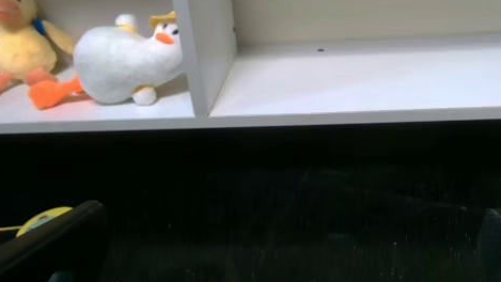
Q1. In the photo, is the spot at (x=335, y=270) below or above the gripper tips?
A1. below

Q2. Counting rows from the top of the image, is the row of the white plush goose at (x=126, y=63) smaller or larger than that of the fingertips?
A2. smaller

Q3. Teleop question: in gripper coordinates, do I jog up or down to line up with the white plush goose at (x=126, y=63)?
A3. down

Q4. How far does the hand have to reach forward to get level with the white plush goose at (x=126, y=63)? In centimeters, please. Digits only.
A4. 23.2

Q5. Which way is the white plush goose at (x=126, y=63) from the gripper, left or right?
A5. left

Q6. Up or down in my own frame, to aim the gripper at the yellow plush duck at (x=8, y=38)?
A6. down

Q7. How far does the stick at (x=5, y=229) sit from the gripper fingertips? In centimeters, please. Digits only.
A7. 35.9

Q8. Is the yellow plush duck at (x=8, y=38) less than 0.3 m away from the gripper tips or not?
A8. no

